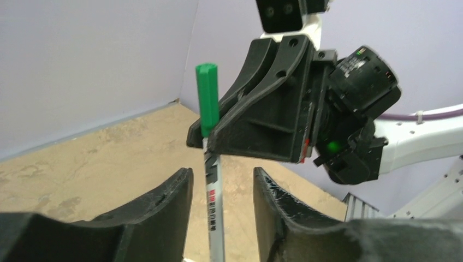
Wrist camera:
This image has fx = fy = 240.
- What's the lateral misalignment of the green-capped pen @ (213, 191) relative to the jaws?
- Left by 0.2 inches
